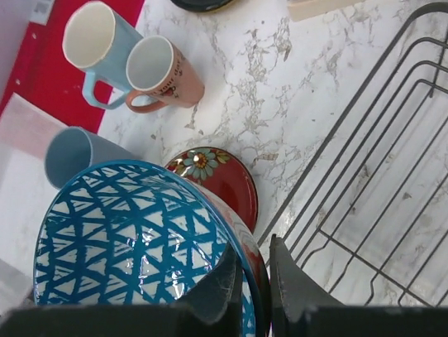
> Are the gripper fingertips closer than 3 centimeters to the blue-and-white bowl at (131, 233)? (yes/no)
No
